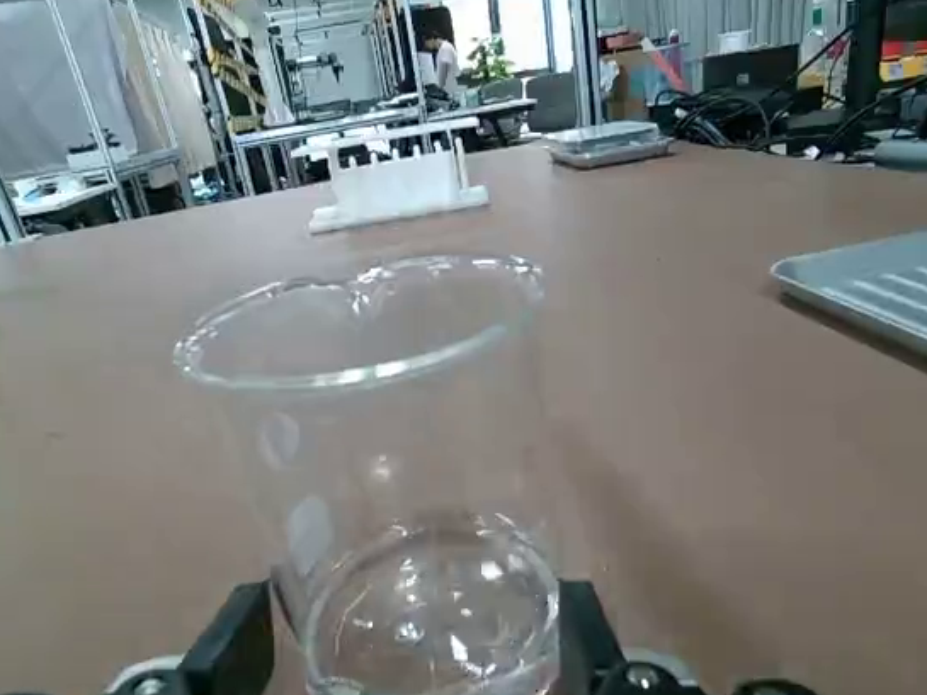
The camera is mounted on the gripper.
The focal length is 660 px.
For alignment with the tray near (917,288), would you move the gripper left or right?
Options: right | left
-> right
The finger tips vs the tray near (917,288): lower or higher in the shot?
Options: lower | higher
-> lower
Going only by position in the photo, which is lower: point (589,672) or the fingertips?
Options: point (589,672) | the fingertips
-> point (589,672)
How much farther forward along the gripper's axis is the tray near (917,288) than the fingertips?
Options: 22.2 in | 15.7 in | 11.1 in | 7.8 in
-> 7.8 in
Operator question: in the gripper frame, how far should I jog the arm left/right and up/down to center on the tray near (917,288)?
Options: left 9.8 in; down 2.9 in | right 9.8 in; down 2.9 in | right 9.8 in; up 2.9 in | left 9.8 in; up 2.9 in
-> right 9.8 in; up 2.9 in
